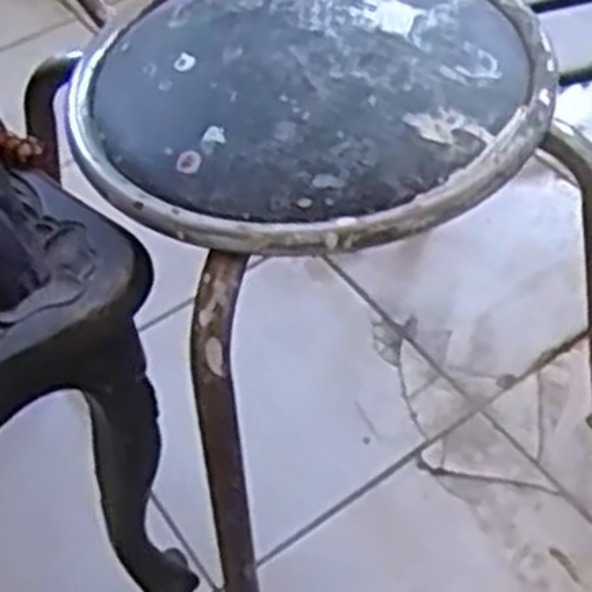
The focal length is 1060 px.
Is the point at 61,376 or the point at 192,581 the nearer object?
the point at 61,376

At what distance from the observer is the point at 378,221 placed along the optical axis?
0.616 metres

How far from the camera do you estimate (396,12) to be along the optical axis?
73.4cm

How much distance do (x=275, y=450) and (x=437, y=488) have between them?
0.157 meters

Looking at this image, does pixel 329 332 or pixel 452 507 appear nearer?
pixel 452 507

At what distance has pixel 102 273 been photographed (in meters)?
0.643

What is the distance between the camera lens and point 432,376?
112.0cm

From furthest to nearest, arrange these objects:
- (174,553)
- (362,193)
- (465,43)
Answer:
(174,553) > (465,43) > (362,193)

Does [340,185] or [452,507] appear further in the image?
[452,507]

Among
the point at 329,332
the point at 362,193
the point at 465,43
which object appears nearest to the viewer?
the point at 362,193

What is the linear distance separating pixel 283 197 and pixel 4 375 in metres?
0.187

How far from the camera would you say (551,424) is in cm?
106.5

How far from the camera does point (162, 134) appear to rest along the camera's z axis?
0.677 meters

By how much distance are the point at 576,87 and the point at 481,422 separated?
56.4 cm

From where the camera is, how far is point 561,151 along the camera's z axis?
686mm

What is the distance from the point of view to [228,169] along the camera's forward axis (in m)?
0.651

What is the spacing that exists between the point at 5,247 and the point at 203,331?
8.16 inches

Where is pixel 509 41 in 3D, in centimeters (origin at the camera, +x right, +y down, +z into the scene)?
(14.7, -17.4, 71.0)

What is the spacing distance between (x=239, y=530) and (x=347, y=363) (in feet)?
1.244

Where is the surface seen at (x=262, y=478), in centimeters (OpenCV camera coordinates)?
(-3.0, 16.7, 103.5)

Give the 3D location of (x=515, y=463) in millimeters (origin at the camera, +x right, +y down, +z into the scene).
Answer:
(212, 158, 1047)

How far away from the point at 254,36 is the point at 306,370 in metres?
0.479

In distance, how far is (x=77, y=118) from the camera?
2.360 ft
